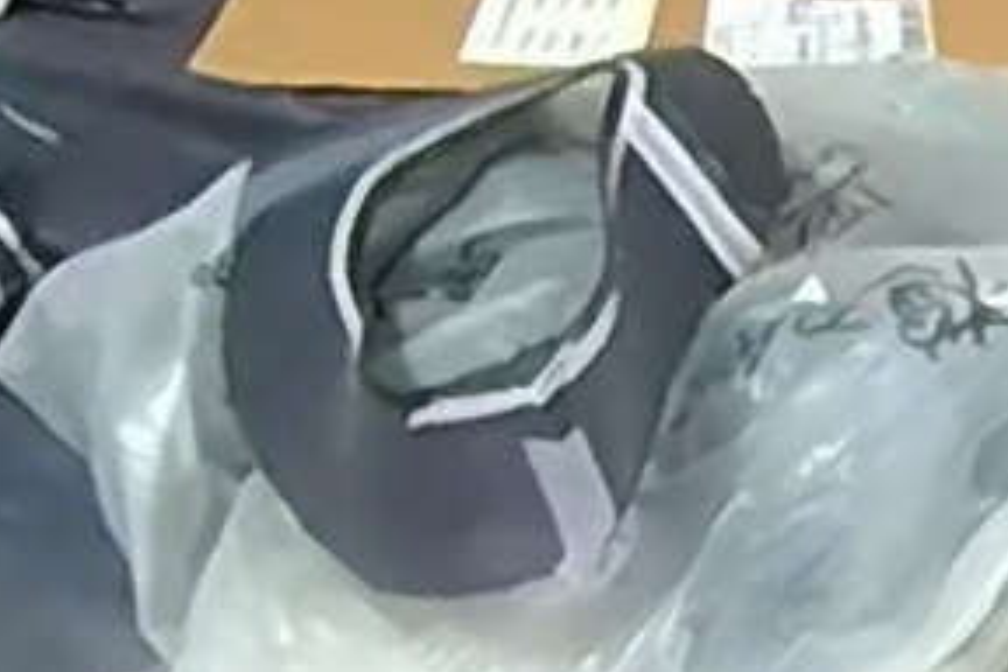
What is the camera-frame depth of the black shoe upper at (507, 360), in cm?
60.4
